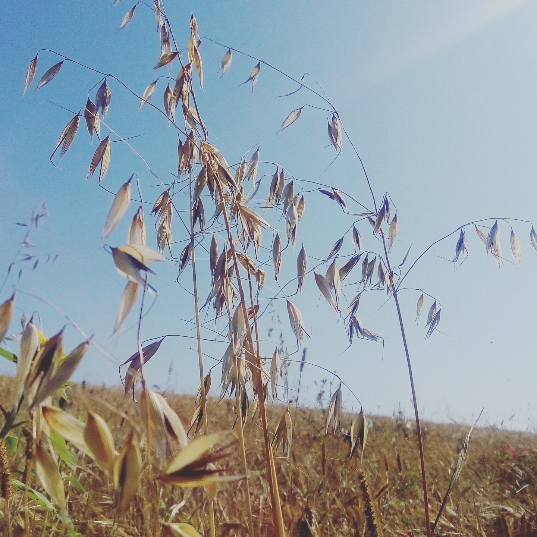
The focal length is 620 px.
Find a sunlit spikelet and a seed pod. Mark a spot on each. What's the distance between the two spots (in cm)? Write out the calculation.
Sunlit spikelet: at (25, 355), depth ≈ 16.5 cm
Seed pod: at (126, 474), depth ≈ 15.1 cm
Offset across the image ≈ 4.1 cm
Depth offset = 16.5 - 15.1 = 1.4 cm
Distance = √(offset across the image² + depth offset²) = √(4.1² + 1.4²) = 4.3 cm
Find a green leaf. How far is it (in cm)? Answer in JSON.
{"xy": [34, 495], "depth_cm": 26.5}
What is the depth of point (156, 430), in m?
0.16
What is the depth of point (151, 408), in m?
0.16
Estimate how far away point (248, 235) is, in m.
0.28
